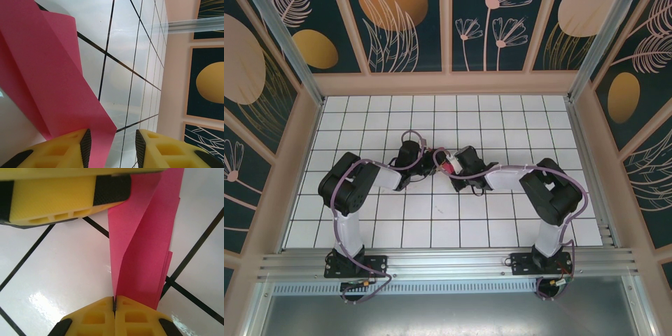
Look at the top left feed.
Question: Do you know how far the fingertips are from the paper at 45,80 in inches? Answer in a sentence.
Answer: The separation between the fingertips and the paper at 45,80 measures 2.2 inches.

